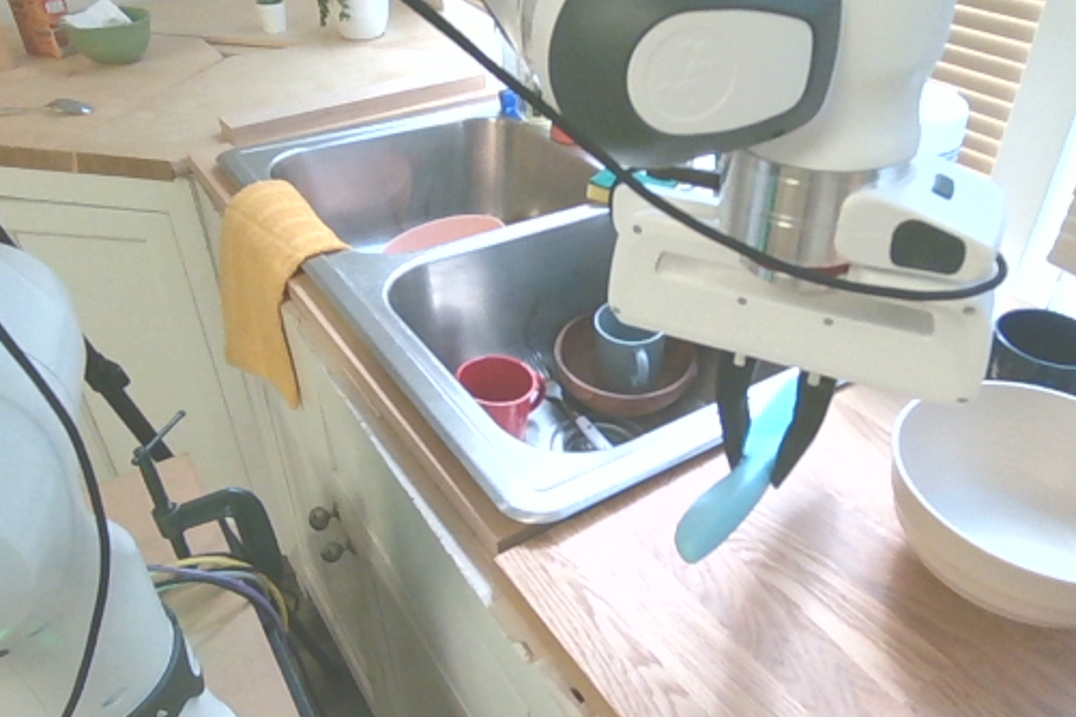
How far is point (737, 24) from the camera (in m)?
0.299
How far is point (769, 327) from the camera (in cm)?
44.5
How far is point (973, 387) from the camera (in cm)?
40.9
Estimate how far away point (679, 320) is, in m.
0.469
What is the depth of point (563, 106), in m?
0.323
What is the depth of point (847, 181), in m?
0.362
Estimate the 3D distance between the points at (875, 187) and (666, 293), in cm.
12.9
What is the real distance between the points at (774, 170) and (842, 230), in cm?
4.0
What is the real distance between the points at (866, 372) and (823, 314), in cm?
3.8
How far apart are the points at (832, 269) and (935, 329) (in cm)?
5.7
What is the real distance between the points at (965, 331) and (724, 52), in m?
0.184
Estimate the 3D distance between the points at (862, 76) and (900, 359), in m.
0.148
